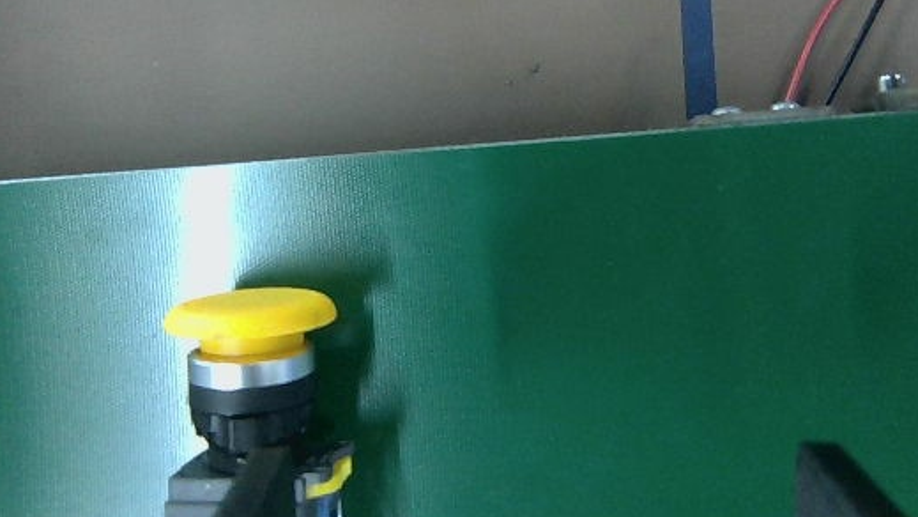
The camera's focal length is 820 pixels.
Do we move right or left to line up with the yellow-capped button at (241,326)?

Left.

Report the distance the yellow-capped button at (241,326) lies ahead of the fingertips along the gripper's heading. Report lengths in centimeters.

3.7 centimeters.

